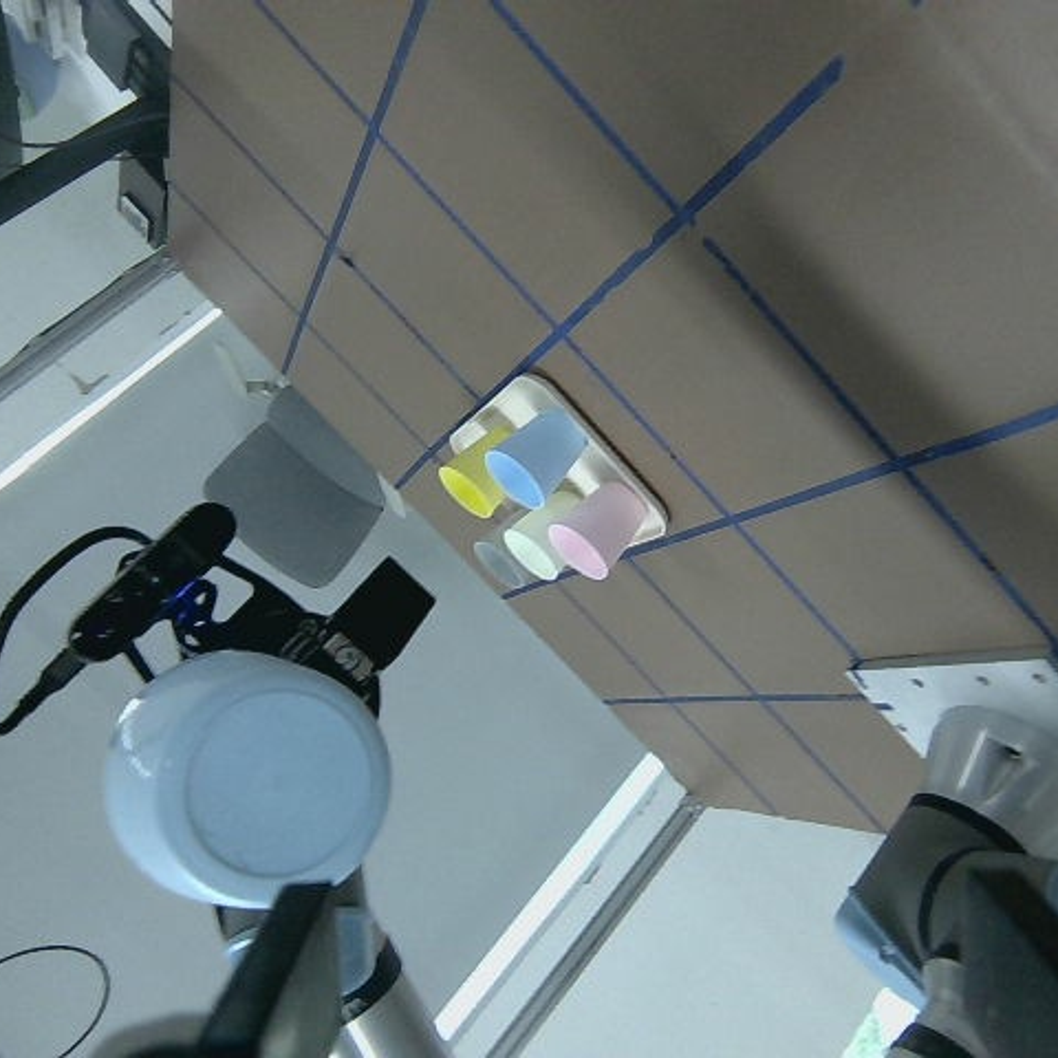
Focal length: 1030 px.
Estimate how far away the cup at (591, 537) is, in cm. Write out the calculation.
Actual span ≈ 9.7 cm
Edges: (568, 561), (635, 494)
Span in the image = √((635 − 568)² + (561 − 494)²) = 95 px
Depth = focal length × actual span ÷ span in the image = 1030 × 9.7 ÷ 95 = 105.2 cm
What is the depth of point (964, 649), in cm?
86.9
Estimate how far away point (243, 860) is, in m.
0.353
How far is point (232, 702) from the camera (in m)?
0.366
